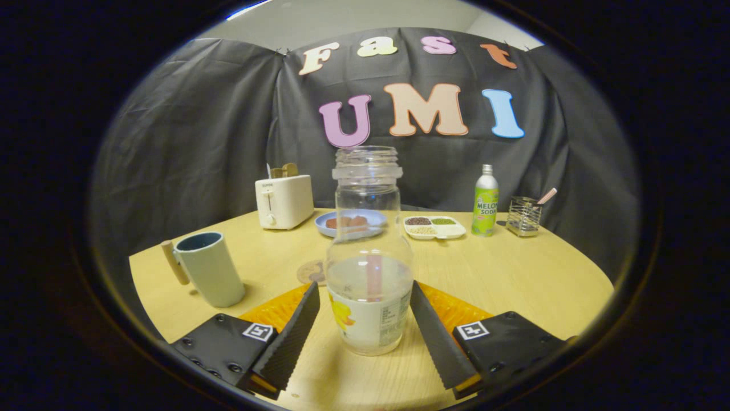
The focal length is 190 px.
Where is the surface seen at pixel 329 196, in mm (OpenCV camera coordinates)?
(-209, -101, 966)

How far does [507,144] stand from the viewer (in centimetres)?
58.7

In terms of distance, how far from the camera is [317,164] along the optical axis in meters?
0.944

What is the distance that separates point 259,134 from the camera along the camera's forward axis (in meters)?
0.907

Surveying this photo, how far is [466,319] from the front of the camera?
8.1cm

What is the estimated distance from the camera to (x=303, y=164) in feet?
3.227

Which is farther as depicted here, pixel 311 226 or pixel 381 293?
pixel 311 226

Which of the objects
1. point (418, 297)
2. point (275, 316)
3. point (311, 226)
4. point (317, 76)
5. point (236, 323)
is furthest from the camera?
point (317, 76)

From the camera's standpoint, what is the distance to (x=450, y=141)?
68.4cm

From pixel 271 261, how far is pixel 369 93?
910 mm

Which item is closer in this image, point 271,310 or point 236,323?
point 236,323

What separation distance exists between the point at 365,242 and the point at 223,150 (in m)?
1.047

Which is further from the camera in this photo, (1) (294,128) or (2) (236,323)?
(1) (294,128)

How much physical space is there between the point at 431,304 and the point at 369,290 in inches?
1.82

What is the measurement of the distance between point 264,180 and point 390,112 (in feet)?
2.087

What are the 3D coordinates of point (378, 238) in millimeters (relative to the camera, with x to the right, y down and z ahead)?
(6, 17, 106)

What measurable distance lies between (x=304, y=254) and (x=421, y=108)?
2.605 feet

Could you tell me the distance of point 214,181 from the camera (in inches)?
27.03

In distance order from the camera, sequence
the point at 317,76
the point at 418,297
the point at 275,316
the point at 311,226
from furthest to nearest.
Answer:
the point at 317,76 → the point at 311,226 → the point at 418,297 → the point at 275,316

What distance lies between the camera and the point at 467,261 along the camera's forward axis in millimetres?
317

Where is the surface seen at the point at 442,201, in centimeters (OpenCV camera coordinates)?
(32.0, -5.8, 77.3)

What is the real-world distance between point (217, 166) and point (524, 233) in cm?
127.4

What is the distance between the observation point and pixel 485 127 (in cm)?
60.8
